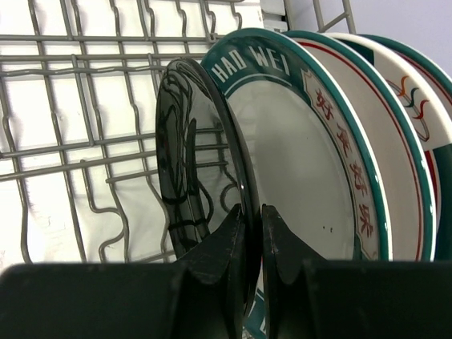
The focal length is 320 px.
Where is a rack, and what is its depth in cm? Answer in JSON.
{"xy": [90, 42], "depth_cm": 25.3}
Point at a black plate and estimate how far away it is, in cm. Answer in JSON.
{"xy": [203, 162], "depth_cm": 19.4}
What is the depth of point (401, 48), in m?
0.173
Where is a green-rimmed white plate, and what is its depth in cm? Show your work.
Pixel: (380, 111)
Edges: (328, 37), (433, 254)
Apparent size = sqrt((433 - 328)^2 + (254 - 37)^2) = 241 px
Real size: about 11.1 cm
Depth = focal length * real size / apparent size = 320 * 11.1 / 241 = 14.7 cm
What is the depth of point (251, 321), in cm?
21.6
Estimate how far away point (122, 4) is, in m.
0.268
